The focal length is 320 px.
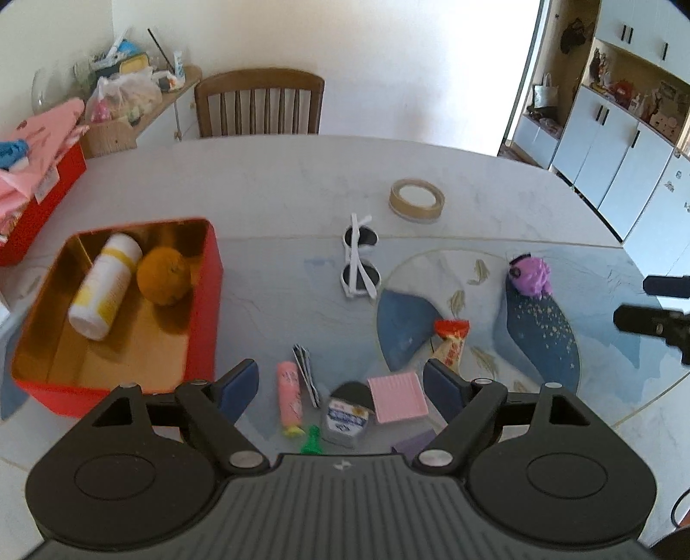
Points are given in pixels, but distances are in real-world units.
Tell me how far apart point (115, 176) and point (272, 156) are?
0.297 m

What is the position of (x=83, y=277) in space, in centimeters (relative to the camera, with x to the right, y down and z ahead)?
(-30.5, -1.2, 29.0)

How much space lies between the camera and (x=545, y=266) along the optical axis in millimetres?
322

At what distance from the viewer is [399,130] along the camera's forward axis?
121.9 cm

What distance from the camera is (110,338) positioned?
0.850 feet

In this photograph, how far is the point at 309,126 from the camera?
106.5cm

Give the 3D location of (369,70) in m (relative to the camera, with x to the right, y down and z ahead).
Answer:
(0.102, -0.814, 1.011)

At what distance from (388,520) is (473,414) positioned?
0.149 ft

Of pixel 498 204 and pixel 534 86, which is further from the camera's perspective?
pixel 534 86

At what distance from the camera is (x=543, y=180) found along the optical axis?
592 millimetres

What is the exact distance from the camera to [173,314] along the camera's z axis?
0.289 metres

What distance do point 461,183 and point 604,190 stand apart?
210.3cm

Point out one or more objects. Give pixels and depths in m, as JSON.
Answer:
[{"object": "tape roll", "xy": [416, 200], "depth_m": 0.430}, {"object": "counter", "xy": [280, 185], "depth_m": 0.451}, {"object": "orange", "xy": [164, 275], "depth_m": 0.253}, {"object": "red tin", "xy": [207, 301], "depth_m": 0.255}, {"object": "pink tube", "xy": [290, 398], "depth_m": 0.234}]

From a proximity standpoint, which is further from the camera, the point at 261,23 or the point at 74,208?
the point at 261,23

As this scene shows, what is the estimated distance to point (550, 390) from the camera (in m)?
0.085

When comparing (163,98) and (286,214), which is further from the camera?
(163,98)

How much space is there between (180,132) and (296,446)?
3.118 feet

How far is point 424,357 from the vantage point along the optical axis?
28.6 centimetres
